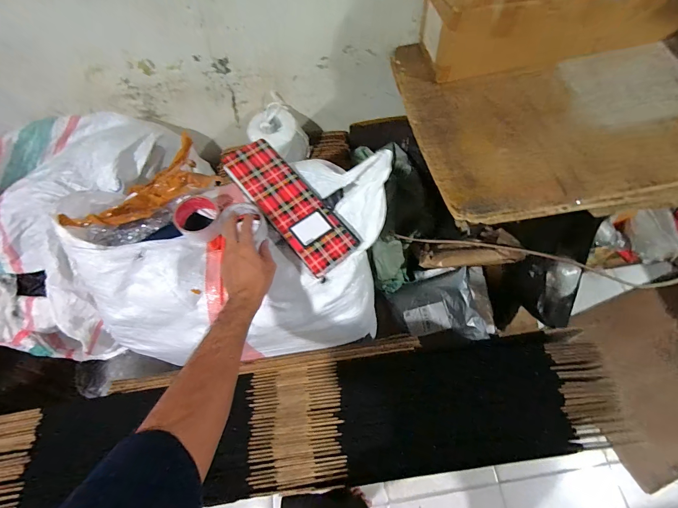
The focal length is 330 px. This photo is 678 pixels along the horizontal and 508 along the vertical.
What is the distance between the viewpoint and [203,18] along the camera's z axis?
2.694 feet

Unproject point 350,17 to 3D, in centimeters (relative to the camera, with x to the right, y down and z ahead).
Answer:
(3.2, -63.0, 87.2)

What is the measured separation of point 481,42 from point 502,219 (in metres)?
0.43

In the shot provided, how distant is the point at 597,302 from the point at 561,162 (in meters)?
1.03

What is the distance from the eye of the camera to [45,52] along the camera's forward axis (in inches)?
35.64

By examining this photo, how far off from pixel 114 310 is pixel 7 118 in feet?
2.76

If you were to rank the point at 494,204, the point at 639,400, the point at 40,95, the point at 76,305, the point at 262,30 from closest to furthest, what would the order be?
the point at 494,204
the point at 76,305
the point at 262,30
the point at 40,95
the point at 639,400

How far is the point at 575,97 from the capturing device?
788mm

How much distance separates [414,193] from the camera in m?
1.27

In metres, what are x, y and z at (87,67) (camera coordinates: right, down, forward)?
(-0.689, -0.511, 0.897)

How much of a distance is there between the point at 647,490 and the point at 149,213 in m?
1.76

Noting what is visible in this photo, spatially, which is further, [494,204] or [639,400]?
[639,400]

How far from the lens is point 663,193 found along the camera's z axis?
668 millimetres

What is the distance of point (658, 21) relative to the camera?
77.2 centimetres

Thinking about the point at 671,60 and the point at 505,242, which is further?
the point at 505,242

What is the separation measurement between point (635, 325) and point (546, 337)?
959mm

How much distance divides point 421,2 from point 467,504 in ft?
5.15

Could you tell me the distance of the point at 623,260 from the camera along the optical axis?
1348 millimetres

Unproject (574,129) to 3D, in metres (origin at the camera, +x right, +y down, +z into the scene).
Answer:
(0.543, -0.288, 0.755)

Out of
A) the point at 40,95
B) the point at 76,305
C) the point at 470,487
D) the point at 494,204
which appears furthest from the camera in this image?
the point at 470,487

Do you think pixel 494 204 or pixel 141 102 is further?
pixel 141 102

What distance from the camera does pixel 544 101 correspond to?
0.80 metres

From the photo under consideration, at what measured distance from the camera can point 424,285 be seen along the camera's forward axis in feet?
4.00
